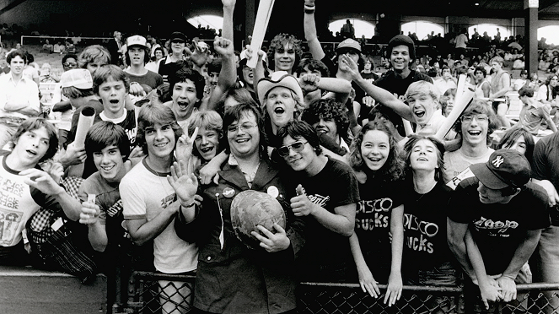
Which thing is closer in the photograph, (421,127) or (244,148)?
(244,148)

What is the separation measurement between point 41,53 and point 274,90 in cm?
2366

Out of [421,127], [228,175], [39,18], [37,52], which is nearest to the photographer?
[228,175]

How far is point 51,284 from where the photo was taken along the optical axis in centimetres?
355

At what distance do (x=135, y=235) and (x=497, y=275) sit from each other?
2.45 metres

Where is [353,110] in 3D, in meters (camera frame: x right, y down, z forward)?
(0.77, -0.48, 5.34)

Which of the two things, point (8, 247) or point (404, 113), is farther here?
point (404, 113)

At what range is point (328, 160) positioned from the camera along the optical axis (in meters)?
3.38

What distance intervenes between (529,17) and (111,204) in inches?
945

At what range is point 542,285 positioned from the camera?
3.19 m

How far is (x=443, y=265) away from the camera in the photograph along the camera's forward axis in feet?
11.9

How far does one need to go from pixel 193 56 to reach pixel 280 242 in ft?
10.3

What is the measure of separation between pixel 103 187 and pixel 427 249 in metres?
2.34

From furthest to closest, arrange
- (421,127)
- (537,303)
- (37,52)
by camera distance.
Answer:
(37,52) → (421,127) → (537,303)

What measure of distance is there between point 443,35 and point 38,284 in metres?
34.5

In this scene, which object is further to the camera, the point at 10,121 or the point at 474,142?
the point at 10,121

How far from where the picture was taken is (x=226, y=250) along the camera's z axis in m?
3.19

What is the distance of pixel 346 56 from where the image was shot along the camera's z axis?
4801 millimetres

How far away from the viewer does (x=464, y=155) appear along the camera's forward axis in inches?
167

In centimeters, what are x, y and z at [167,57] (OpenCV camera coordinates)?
(-159, -140, 730)

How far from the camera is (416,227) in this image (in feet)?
12.0

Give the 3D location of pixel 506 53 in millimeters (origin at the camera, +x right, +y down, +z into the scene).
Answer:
(12249, -5578, 27859)

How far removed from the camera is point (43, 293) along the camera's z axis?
3.54m
